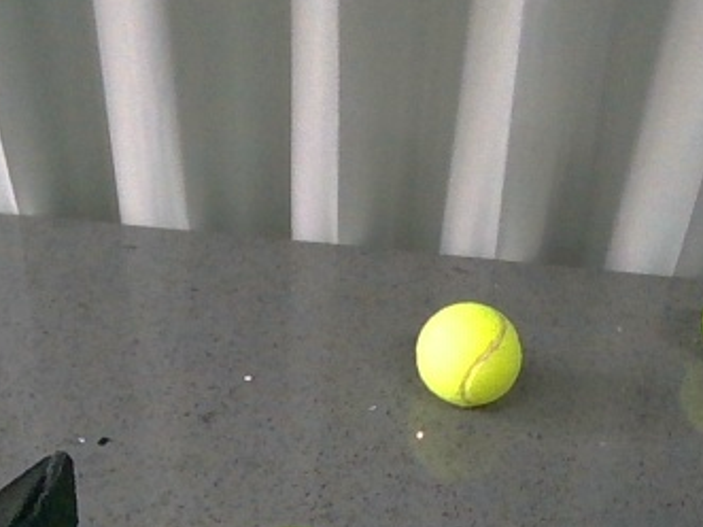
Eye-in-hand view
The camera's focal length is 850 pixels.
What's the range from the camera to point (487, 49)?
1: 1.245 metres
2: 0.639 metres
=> 2: 0.639 metres
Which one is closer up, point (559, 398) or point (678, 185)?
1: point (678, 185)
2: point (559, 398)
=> 2: point (559, 398)
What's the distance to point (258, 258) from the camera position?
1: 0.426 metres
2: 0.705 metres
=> 2: 0.705 metres
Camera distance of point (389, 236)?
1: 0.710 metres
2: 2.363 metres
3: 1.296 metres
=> 1: 0.710 metres
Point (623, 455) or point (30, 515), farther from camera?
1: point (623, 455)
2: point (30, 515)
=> 1: point (623, 455)
